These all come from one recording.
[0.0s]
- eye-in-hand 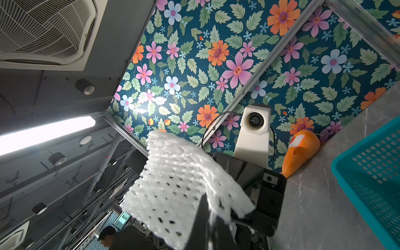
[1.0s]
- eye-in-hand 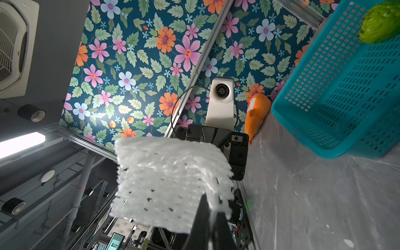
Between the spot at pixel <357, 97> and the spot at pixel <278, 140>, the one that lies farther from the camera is the spot at pixel <278, 140>.
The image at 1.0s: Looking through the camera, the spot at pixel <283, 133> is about 50.7 cm away.
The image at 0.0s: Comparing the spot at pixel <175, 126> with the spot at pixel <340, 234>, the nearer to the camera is the spot at pixel <340, 234>.
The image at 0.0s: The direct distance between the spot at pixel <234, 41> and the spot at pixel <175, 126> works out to 48.4 cm.
